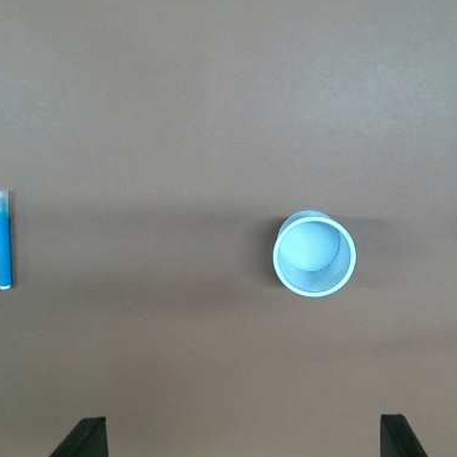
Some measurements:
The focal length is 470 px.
To point straight at the pale blue cup, the robot's hand shifts in its camera picture up.
To reach the pale blue cup, the hand has to go right.
The approach-axis offset between the TCP and the pale blue cup is 435 mm.
